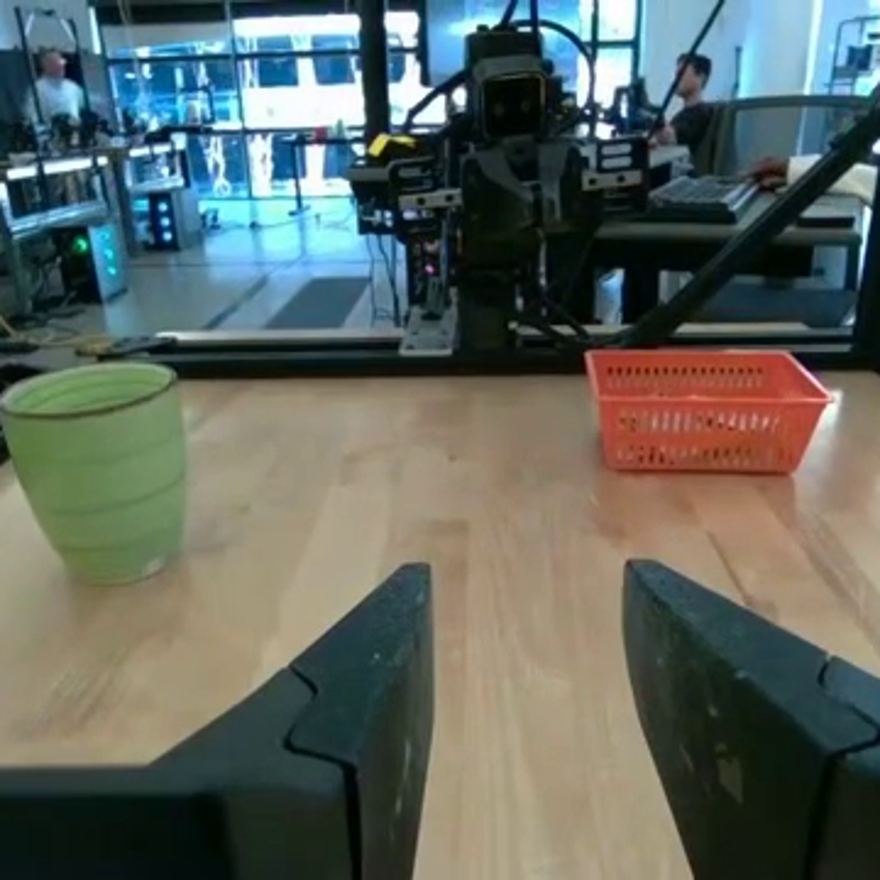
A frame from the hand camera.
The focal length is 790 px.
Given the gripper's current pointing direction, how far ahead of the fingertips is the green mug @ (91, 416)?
approx. 26.2 centimetres
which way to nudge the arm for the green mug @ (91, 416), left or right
left
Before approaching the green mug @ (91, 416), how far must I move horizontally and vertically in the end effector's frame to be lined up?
18.2 centimetres left, 5.9 centimetres down
